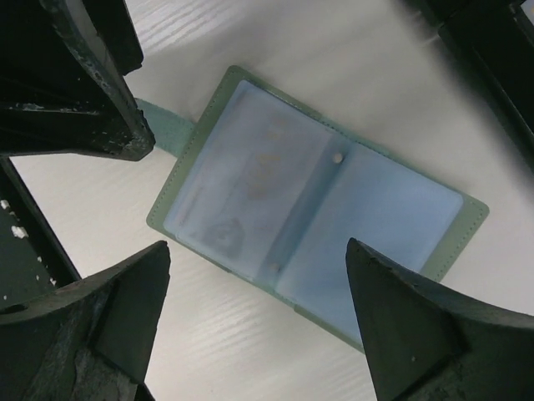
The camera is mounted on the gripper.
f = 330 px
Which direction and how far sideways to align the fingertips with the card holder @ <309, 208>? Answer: 2.7 centimetres right
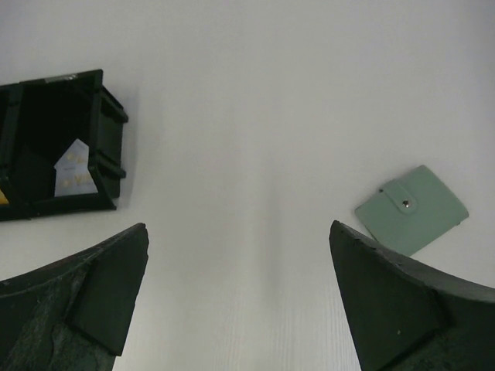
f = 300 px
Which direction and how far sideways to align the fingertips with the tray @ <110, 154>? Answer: 17.2 centimetres left
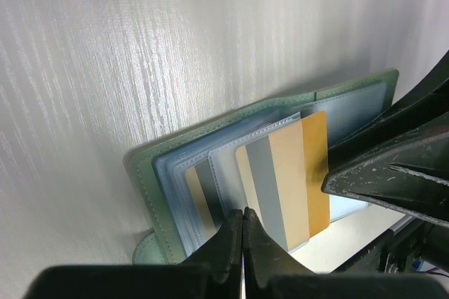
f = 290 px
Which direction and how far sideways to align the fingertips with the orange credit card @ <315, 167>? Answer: 4.1 centimetres right
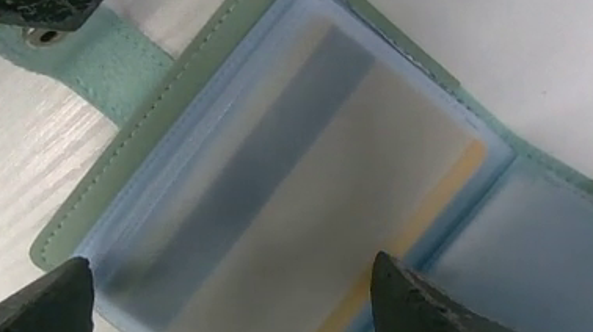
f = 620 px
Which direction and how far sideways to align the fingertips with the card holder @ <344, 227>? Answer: 2.7 centimetres right
